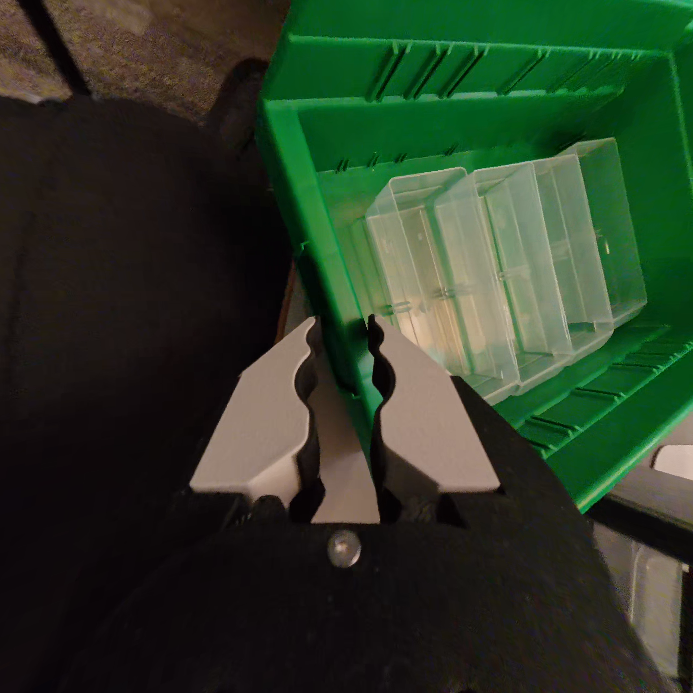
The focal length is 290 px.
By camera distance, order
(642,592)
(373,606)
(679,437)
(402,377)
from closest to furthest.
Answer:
(373,606)
(402,377)
(642,592)
(679,437)

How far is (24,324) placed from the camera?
135 mm

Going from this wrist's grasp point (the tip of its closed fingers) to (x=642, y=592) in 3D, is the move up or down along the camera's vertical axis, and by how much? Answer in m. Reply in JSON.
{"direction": "down", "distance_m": 0.140}

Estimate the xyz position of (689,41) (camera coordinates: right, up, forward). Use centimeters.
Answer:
(22.5, 20.0, 19.1)

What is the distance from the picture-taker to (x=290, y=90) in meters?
0.123

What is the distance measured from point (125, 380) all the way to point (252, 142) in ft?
1.996

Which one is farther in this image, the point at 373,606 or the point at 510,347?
the point at 510,347

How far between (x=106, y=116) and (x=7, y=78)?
884 millimetres

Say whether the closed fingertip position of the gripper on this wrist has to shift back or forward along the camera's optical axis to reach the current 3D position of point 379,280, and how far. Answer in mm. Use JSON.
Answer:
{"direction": "forward", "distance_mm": 43}

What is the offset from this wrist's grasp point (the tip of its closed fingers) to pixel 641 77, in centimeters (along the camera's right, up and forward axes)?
(21.4, 18.0, 5.9)

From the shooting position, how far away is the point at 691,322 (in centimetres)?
23.6

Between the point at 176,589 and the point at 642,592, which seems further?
the point at 642,592

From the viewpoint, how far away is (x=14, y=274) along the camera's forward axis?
5.28 inches

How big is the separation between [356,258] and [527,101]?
152 mm

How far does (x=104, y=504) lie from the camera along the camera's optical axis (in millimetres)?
147

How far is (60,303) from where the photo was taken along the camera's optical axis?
0.141 meters

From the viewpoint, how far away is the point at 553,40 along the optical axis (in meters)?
0.151

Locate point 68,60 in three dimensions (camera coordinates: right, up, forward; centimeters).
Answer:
(-41.6, 42.8, 43.5)

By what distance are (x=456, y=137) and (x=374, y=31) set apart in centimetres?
10.5

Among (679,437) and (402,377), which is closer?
(402,377)

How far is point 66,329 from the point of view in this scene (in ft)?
0.466

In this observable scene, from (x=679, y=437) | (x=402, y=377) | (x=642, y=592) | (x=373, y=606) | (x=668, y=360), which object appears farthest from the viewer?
(x=679, y=437)

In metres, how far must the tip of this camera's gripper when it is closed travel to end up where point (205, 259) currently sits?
0.090

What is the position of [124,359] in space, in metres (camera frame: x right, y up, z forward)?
(-0.115, -0.007, 0.151)

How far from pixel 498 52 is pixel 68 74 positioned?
65.0cm

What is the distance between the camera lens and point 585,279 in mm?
235

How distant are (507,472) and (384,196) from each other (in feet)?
0.525
